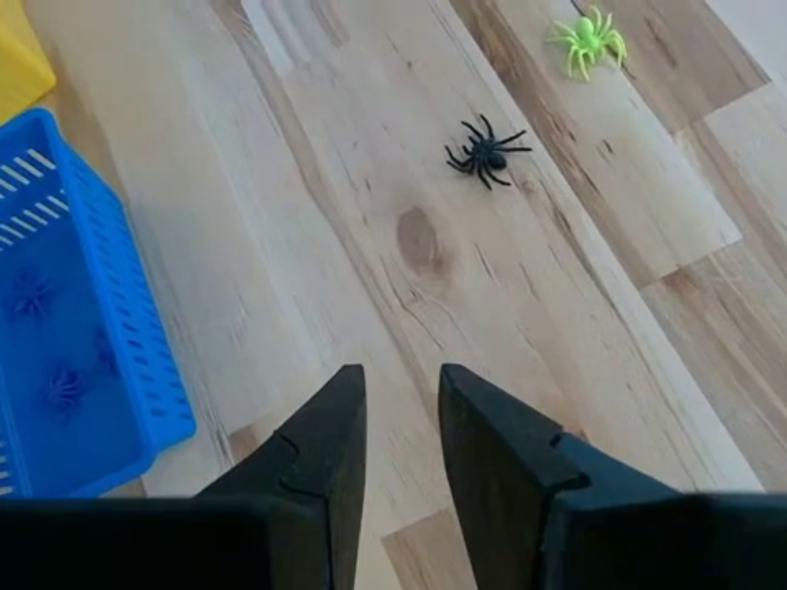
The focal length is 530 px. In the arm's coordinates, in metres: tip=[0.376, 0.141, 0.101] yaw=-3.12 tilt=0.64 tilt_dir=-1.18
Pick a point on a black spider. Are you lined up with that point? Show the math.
Black spider: at (486, 153)
Where the gripper would land if it went straight down: (455, 403)
Error right in the picture ≈ 0.017 m
Error up in the picture ≈ 0.105 m
Picture right, in the arm's axes = (cos(yaw), sin(yaw)) = (cos(-3.12), sin(-3.12)) = (-1.000, -0.022)
Picture up, in the arm's axes = (-sin(yaw), cos(yaw)) = (0.022, -1.000)
Move = error right × picture right + error up × picture up = 0.017 × (-1.000, -0.022) + 0.105 × (0.022, -1.000) = (-0.015, -0.105) m
Goal = tip + move = (0.376, 0.141) + (-0.015, -0.105) = (0.361, 0.036) m
Length of the move = √((-0.015)² + (-0.105)²) = 0.106 m
Lined up (within 0.02 m)? 0.106 ≥ 0.02, so no
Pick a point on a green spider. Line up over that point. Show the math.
Green spider: at (587, 40)
Where the gripper would land if it went straight down: (455, 403)
Error right in the picture ≈ 0.062 m
Error up in the picture ≈ 0.153 m
Picture right, in the arm's axes = (cos(yaw), sin(yaw)) = (cos(-3.12), sin(-3.12)) = (-1.000, -0.022)
Picture up, in the arm's axes = (-sin(yaw), cos(yaw)) = (0.022, -1.000)
Move = error right × picture right + error up × picture up = 0.062 × (-1.000, -0.022) + 0.153 × (0.022, -1.000) = (-0.059, -0.154) m
Goal = tip + move = (0.376, 0.141) + (-0.059, -0.154) = (0.317, -0.013) m
Length of the move = √((-0.059)² + (-0.154)²) = 0.165 m
Lined up to begin with (within 0.02 m)? 0.165 ≥ 0.02, so no
